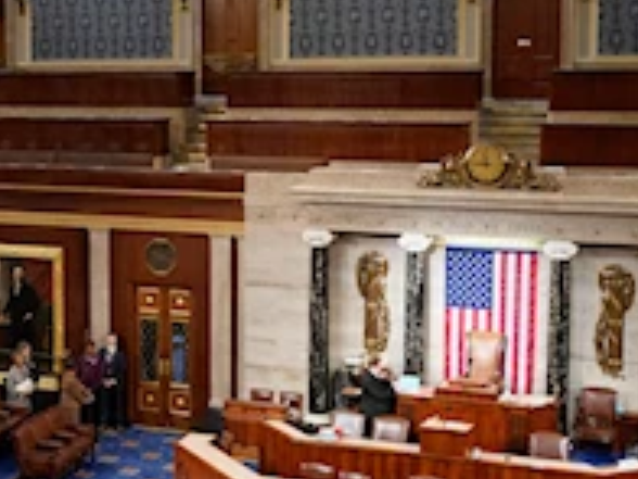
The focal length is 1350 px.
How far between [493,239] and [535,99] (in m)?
4.03

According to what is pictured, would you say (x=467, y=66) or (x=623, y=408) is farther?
(x=467, y=66)

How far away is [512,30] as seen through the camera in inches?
774

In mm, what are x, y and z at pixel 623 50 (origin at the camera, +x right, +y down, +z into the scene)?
(4055, -2577, 19206)

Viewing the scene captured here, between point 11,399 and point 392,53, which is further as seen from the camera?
point 392,53

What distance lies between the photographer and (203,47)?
68.7 feet

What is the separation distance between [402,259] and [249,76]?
14.7 ft

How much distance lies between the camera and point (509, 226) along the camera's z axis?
16242 mm

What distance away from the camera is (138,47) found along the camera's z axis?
21.2 meters

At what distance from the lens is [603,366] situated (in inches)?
645

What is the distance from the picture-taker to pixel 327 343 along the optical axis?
56.0 feet

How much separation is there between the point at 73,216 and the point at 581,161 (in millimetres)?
6545

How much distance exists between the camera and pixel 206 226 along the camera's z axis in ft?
57.8

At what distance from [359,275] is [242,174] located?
196cm

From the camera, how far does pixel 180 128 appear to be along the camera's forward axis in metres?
20.0

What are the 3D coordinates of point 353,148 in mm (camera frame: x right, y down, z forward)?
(418, -1174, 17649)

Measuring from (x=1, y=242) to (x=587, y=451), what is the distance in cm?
813

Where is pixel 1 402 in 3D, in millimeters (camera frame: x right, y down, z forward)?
(-4206, 2183, 17747)

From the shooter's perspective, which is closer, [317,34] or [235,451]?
[235,451]

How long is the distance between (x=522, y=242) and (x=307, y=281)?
267 cm

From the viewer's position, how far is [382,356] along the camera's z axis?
1688cm
